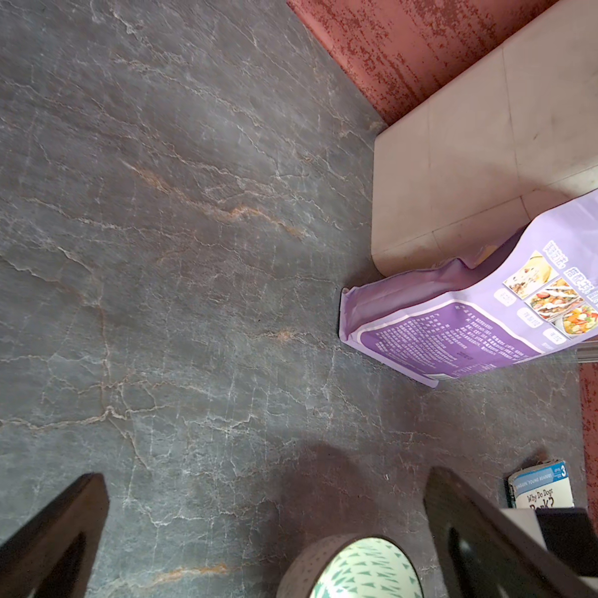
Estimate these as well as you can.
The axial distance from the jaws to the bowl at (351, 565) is 2.7 in.
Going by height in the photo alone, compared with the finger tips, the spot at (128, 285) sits higher.
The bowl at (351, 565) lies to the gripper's right.
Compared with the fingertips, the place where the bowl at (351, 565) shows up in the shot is lower.
